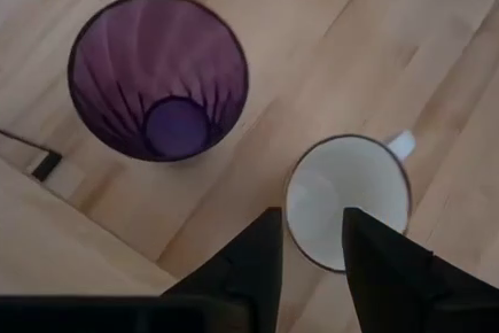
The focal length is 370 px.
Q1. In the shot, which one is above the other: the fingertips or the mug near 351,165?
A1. The mug near 351,165

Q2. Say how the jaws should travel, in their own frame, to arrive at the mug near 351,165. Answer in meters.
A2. 0.04 meters right / 0.04 meters down / 0.15 meters forward

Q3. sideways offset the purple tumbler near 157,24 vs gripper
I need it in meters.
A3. 0.08 meters left

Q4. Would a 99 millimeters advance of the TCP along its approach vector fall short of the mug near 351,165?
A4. Yes

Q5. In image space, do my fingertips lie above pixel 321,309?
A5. Yes

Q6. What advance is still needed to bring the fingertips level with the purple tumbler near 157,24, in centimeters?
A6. 13 centimeters

